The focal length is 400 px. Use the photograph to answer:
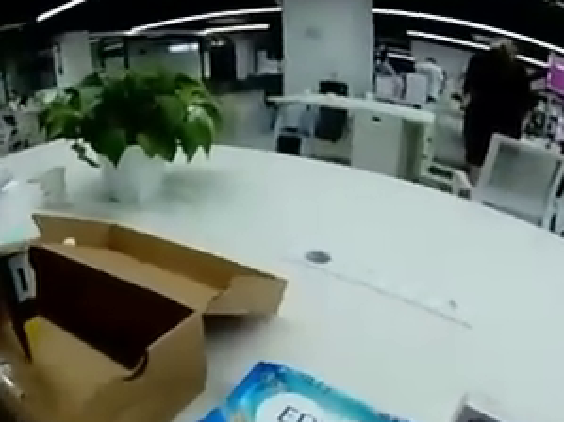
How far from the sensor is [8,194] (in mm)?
277

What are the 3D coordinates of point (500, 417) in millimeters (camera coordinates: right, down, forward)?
(182, 142, 252)

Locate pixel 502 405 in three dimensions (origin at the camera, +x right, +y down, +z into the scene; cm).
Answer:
(24.4, 17.8, 34.0)

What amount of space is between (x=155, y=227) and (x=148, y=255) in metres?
0.163

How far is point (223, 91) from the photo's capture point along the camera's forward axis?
6016 mm

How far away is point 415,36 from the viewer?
19.440 ft

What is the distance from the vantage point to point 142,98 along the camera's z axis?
725mm

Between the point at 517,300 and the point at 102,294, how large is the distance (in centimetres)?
58.6

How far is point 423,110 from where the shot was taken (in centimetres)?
515.0

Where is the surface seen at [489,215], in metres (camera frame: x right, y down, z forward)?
(0.519, -0.023, 0.912)

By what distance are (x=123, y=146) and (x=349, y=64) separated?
5.369 meters

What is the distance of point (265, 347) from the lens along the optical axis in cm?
40.2

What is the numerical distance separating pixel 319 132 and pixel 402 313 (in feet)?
15.308

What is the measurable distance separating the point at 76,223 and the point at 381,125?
9.688ft

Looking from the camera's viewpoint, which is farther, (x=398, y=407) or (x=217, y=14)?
(x=217, y=14)

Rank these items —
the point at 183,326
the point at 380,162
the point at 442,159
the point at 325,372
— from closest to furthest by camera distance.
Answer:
the point at 183,326 → the point at 325,372 → the point at 442,159 → the point at 380,162

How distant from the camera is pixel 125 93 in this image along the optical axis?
2.304 feet

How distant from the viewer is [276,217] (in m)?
0.750

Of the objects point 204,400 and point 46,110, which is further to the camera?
point 46,110

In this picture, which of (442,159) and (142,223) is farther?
(442,159)

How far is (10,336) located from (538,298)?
774 mm

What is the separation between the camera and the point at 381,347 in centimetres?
41.6

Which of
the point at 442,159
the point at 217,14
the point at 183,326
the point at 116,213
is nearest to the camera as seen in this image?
the point at 183,326
